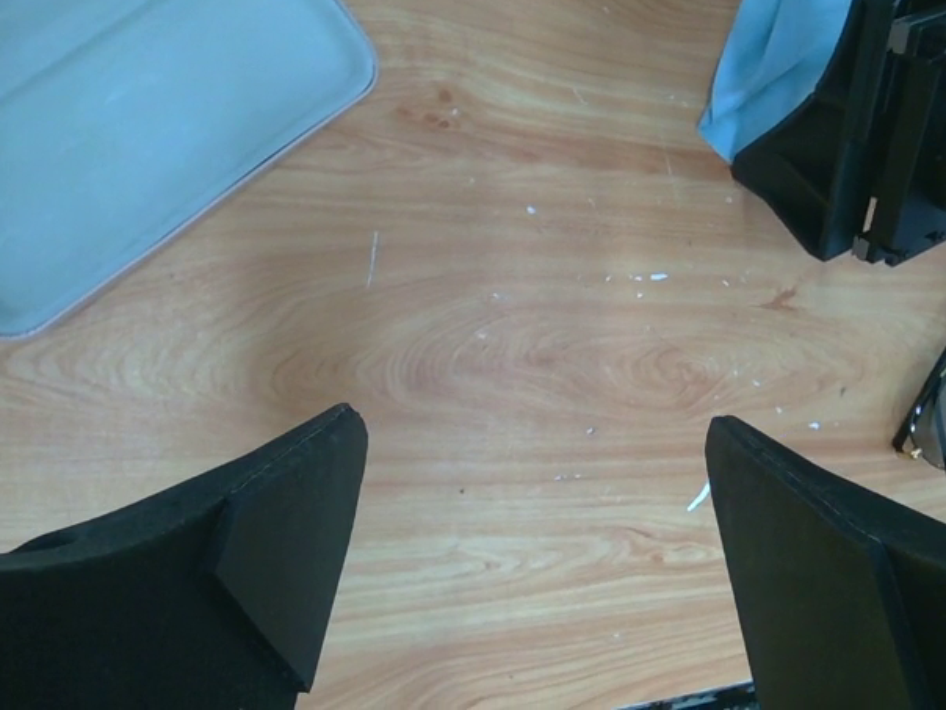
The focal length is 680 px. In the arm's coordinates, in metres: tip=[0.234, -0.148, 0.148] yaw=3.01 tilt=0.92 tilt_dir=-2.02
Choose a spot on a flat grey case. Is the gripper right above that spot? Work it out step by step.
Flat grey case: pixel (79, 115)
Going straight down, the gripper lands at: (408, 377)
Gap right in the picture ≈ -0.115 m
Gap up in the picture ≈ 0.092 m
Picture right, in the arm's axes = (cos(yaw), sin(yaw)) = (cos(3.01), sin(3.01)) = (-0.991, 0.131)
Picture up, in the arm's axes = (-sin(yaw), cos(yaw)) = (-0.131, -0.991)
Move = gap right × picture right + gap up × picture up = -0.115 × (-0.991, 0.131) + 0.092 × (-0.131, -0.991) = (0.102, -0.106) m
Target = tip + move = (0.234, -0.148) + (0.102, -0.106) = (0.336, -0.254) m
Length of the move = √(0.102² + (-0.106)²) = 0.147 m
Lined up (within 0.02 m)? 0.147 ≥ 0.02, so no
